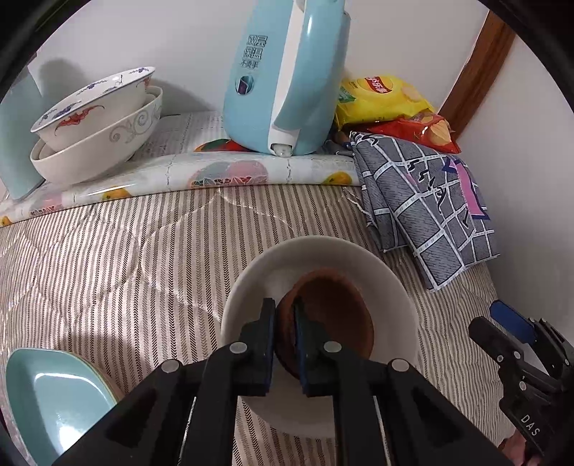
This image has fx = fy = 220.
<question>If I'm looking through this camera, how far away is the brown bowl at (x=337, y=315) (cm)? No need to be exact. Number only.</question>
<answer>13</answer>
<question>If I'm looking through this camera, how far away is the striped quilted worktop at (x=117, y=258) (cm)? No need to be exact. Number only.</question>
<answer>16</answer>
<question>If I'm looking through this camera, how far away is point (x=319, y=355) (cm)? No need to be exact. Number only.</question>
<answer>8</answer>
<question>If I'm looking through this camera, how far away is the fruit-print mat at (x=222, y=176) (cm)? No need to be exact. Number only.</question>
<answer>20</answer>
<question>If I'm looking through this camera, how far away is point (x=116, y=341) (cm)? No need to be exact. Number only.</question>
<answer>13</answer>
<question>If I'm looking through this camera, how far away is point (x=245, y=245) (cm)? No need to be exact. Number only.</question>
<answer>20</answer>
